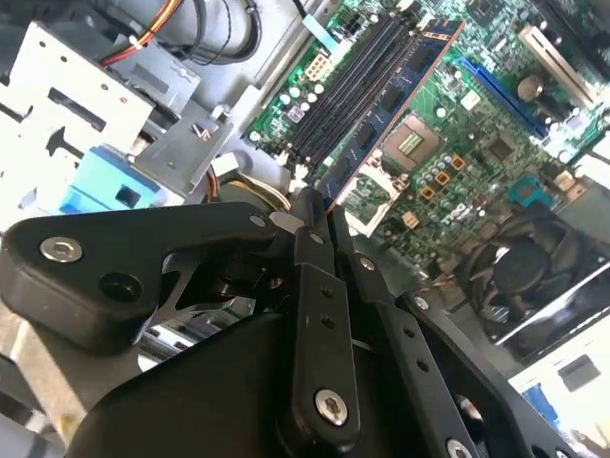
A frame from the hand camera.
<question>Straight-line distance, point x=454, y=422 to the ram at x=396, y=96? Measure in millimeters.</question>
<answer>about 118 mm</answer>
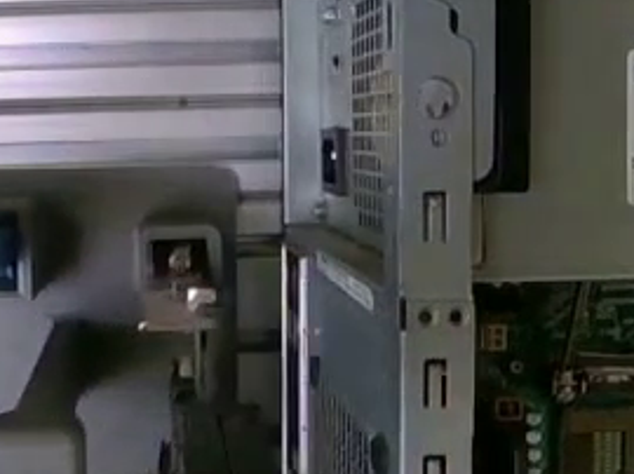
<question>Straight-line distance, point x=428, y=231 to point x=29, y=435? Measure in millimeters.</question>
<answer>about 112 mm</answer>
